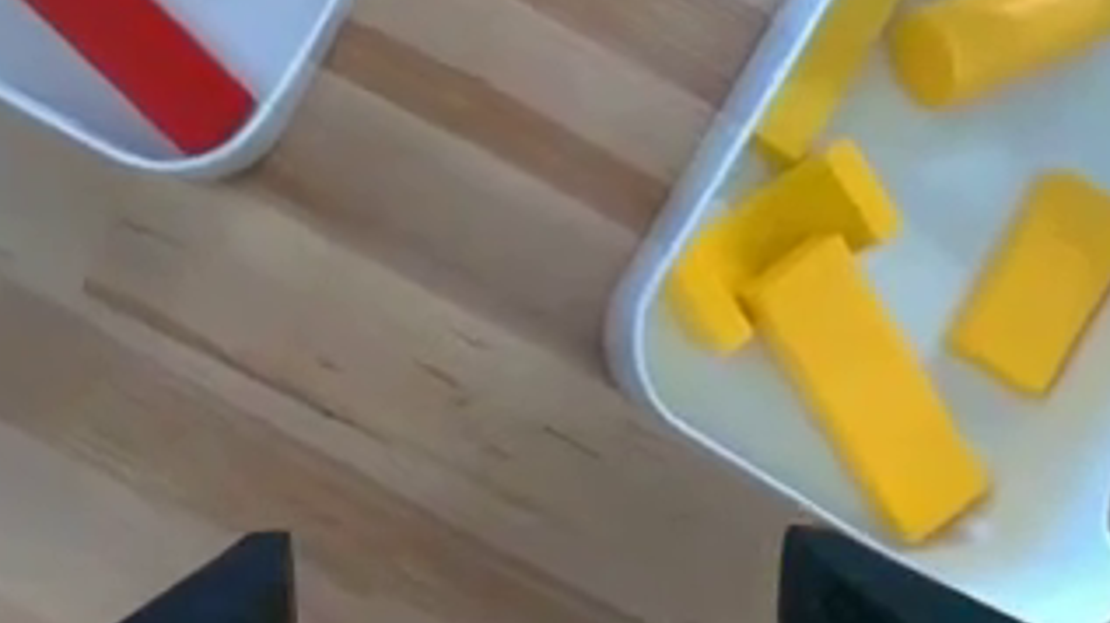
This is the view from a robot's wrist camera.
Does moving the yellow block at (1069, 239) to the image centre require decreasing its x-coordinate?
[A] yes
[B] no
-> [A] yes
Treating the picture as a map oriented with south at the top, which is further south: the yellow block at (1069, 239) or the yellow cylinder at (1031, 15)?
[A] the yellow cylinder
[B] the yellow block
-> [A] the yellow cylinder
